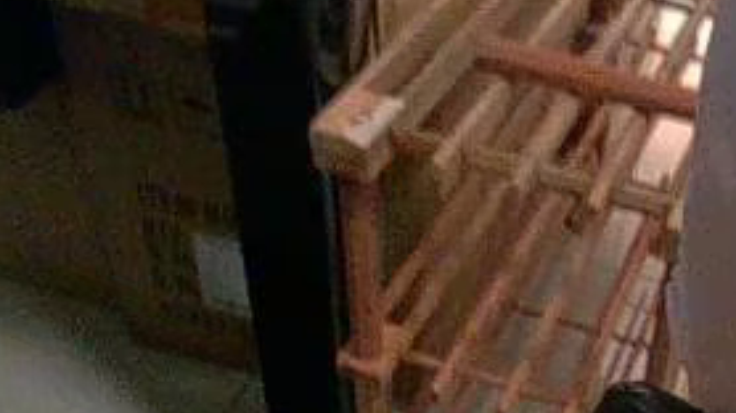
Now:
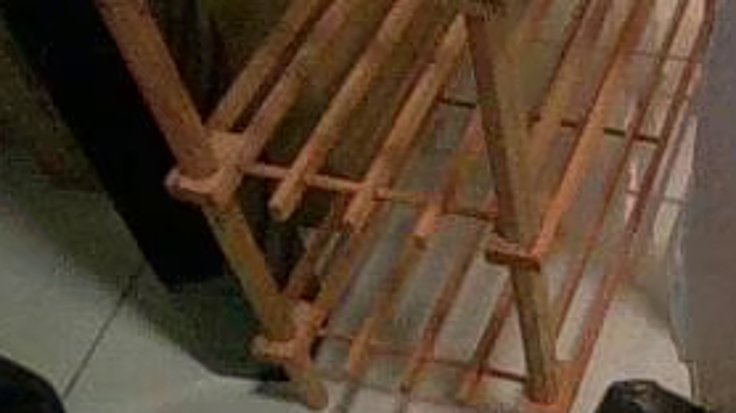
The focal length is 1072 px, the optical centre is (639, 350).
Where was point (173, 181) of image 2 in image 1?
[342, 361]
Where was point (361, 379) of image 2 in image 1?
out of view
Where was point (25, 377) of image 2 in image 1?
out of view
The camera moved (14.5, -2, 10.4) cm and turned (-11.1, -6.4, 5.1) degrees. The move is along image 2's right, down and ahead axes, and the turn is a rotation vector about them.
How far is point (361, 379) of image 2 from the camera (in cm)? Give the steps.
In image 1: out of view, so can't triangulate
Depth by eye ≈ 82.5 cm
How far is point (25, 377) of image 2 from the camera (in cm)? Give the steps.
In image 1: out of view, so can't triangulate
Depth by eye ≈ 58.4 cm
